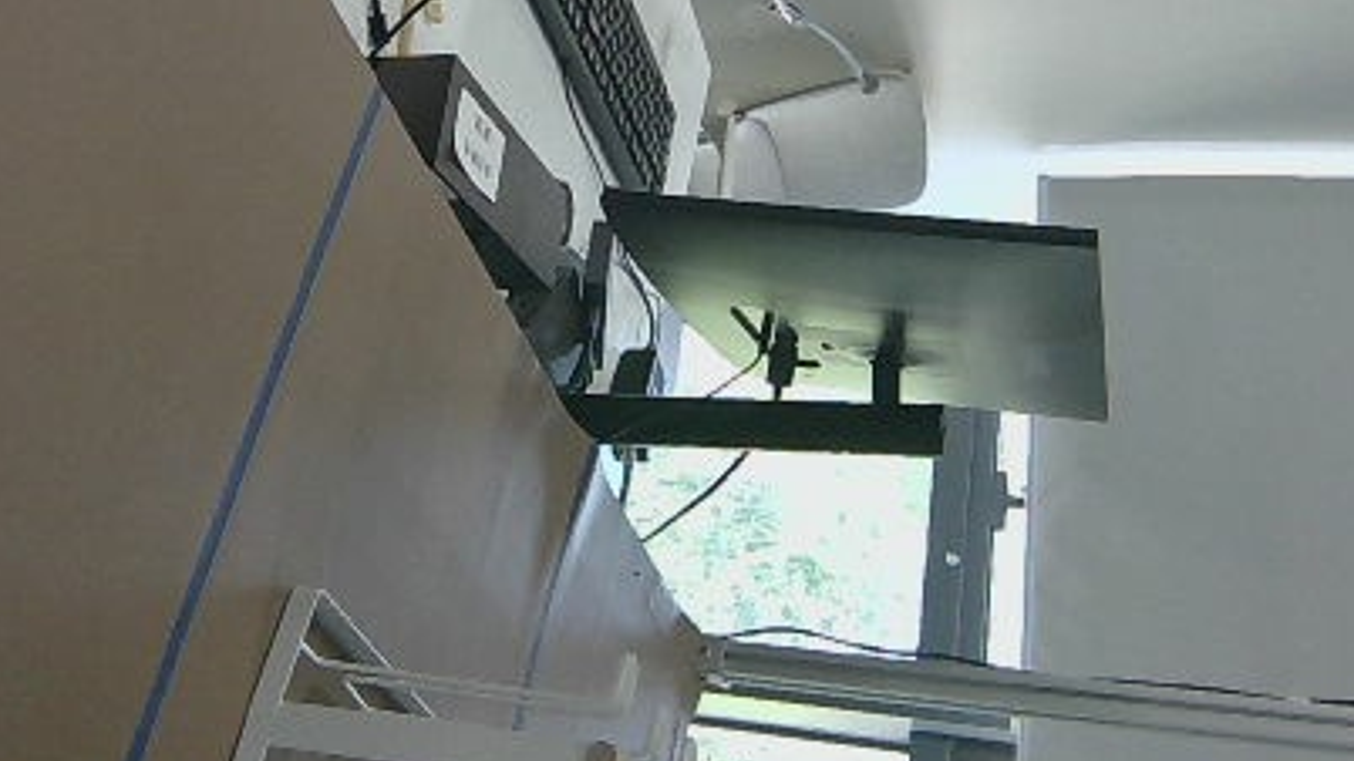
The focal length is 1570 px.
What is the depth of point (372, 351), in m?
0.814
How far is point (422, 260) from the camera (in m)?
0.869
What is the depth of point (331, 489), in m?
0.773
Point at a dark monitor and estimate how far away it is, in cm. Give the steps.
Position in the image: (988, 311)
Edge pixels: (657, 289), (1104, 326)
Apparent span = √((1104 − 657)² + (326 − 289)²) = 449 px
Real span ≈ 31.5 cm
Distance from the camera = focal length × real span ÷ apparent span = 1570 × 31.5 ÷ 449 = 110.1 cm
